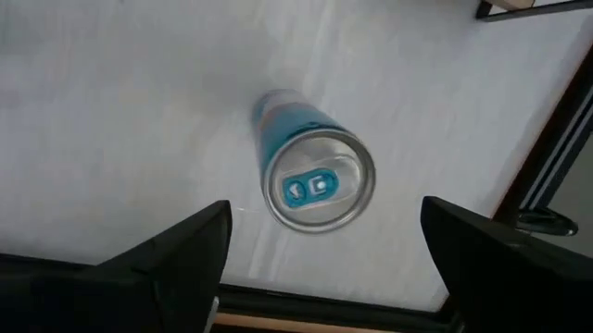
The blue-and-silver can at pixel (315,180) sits 2.7 centimetres from the gripper's fingertips.
